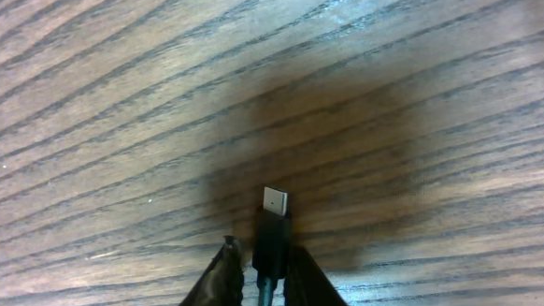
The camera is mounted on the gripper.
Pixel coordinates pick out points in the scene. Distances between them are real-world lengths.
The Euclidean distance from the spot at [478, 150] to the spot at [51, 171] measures 0.141 meters.
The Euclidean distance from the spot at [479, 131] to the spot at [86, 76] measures 0.123 meters.
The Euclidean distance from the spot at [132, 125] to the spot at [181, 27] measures 0.036 meters.
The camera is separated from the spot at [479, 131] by 0.086 meters.
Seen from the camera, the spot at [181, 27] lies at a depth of 0.091 meters.
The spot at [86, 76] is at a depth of 0.099 meters.
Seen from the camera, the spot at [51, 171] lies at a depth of 0.109 meters.
